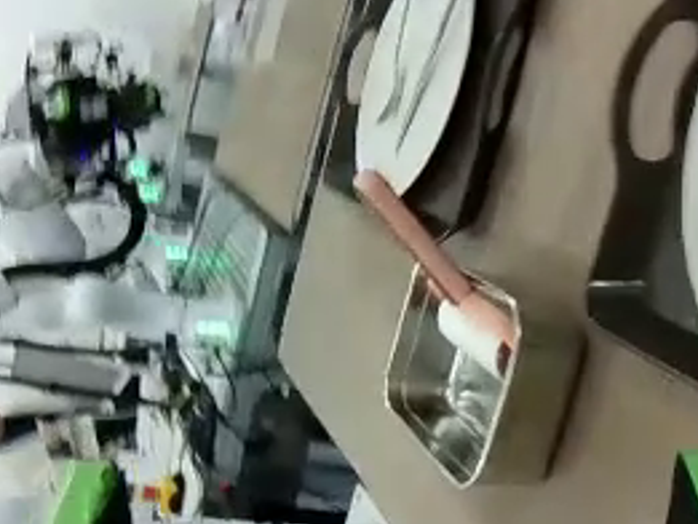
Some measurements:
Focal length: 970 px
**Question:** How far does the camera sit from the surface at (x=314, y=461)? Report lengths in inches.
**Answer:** Looks like 92.3 inches.

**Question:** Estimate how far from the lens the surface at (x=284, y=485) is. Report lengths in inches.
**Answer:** Looks like 91.9 inches.

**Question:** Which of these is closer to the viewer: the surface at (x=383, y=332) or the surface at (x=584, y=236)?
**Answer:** Closer: the surface at (x=584, y=236)

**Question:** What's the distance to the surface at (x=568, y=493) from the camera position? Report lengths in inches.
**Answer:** Depth: 22.7 inches.

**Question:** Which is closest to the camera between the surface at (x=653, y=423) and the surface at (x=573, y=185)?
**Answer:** It's the surface at (x=653, y=423).

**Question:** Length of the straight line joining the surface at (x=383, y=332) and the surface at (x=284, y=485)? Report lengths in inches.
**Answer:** About 59.4 inches apart.

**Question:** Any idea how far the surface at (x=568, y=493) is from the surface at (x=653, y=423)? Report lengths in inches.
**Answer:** 3.5 inches

